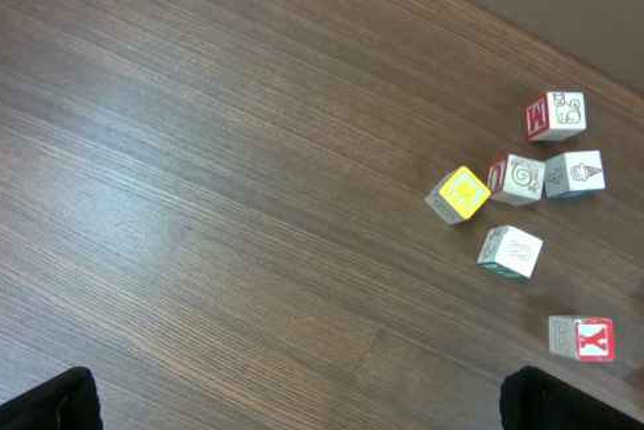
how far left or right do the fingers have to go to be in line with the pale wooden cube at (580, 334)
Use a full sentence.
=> The lateral offset of the pale wooden cube at (580, 334) from the gripper fingertips is 199 millimetres right.
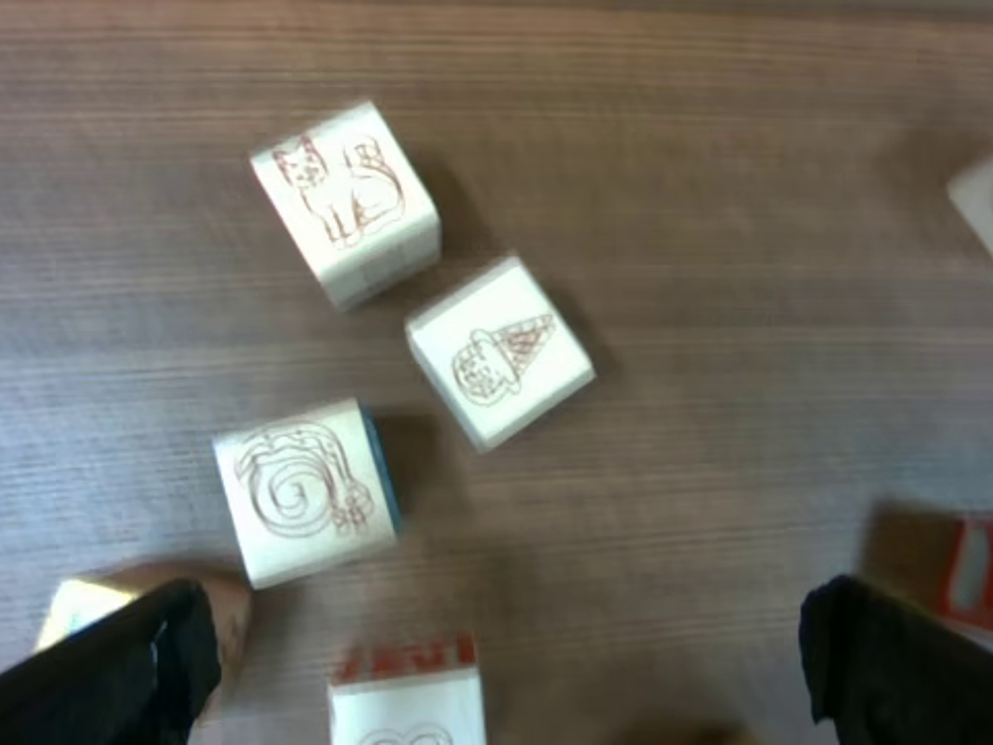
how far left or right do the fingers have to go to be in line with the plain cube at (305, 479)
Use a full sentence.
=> The lateral offset of the plain cube at (305, 479) from the gripper fingertips is 43 millimetres left.
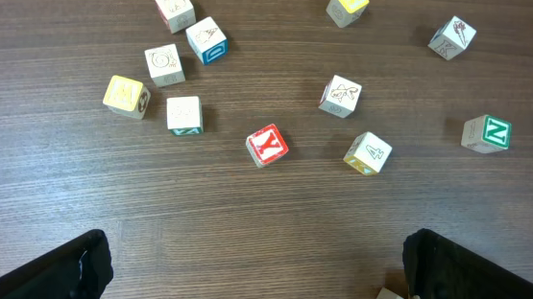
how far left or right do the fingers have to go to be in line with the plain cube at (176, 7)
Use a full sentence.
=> The lateral offset of the plain cube at (176, 7) from the gripper fingertips is 88 millimetres left.
